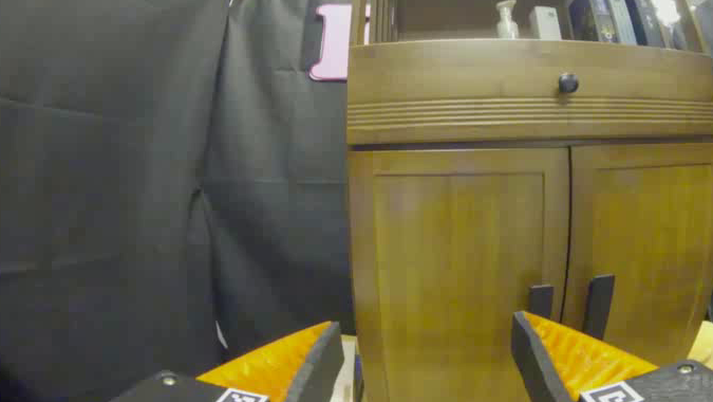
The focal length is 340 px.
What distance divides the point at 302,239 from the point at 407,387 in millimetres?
567

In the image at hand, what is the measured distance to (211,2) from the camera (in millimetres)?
878

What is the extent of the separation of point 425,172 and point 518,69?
0.173 meters

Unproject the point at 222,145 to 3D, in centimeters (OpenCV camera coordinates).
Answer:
(-39.5, -16.7, 91.8)

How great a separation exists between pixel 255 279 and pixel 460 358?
0.697 m

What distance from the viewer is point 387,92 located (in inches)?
13.88

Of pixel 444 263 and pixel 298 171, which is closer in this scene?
pixel 444 263

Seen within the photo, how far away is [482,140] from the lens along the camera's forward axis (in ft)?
1.107

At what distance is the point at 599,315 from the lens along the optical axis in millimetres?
296

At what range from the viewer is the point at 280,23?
904mm

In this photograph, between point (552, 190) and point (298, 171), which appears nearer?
point (552, 190)

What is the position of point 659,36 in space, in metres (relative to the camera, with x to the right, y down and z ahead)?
(0.448, -0.270, 0.293)

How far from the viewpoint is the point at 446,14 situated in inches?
22.82

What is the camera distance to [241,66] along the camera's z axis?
914mm

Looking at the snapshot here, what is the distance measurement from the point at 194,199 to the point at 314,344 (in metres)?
0.904

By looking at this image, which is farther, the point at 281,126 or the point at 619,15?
the point at 281,126

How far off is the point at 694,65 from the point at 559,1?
0.410m

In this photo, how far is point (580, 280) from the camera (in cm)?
31.2

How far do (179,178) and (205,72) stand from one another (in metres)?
0.377

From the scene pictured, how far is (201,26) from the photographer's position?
868 millimetres

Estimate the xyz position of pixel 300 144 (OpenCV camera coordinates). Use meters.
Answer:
(-0.152, -0.166, 0.880)
